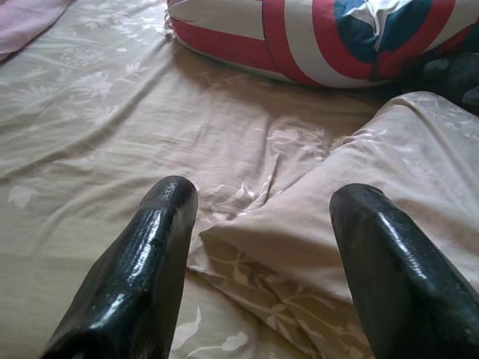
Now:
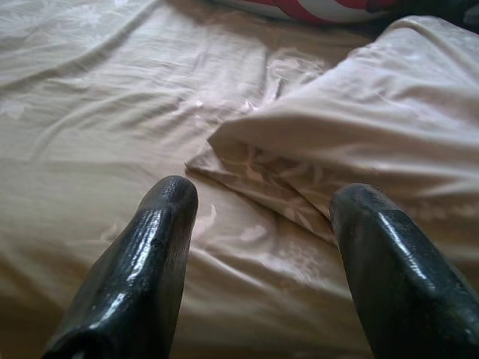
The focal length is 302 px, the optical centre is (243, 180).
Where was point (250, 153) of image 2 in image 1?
[238, 253]
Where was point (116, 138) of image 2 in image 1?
[113, 229]
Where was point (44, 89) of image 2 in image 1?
[51, 172]
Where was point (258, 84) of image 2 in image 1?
[256, 162]
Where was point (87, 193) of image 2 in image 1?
hidden
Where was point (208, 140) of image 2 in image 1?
[200, 235]
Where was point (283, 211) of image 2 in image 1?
[265, 319]
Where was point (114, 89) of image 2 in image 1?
[116, 171]
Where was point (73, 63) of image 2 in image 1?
[80, 141]
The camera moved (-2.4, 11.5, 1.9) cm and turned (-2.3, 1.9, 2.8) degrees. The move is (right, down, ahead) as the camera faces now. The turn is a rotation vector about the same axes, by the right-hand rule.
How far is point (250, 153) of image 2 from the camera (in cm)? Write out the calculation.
In image 1: (238, 253)
Lens distortion: small
Without the rotation = (238, 253) rotated by (2.3, -1.9, -2.8) degrees = (231, 241)
Parallax in y = 241 − 153 = 88 px
Pixels from centre = 241 − 180 = 61 px
Depth = (focal length × move down − pixels from centre × move ahead) / parallax = (302 × 11.5 − 61 × 1.9) / 88 = (3473 − 115.9) / 88 = 3357.1 / 88 = 38.1 cm
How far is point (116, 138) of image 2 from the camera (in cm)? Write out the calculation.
In image 1: (113, 229)
Lens distortion: small
Without the rotation = (113, 229) rotated by (2.3, -1.9, -2.8) degrees = (104, 224)
Parallax in y = 224 − 138 = 86 px
Pixels from centre = 224 − 180 = 44 px
Depth = (focal length × move down − pixels from centre × move ahead) / parallax = (302 × 11.5 − 44 × 1.9) / 86 = (3473 − 83.6) / 86 = 3389.4 / 86 = 39.4 cm
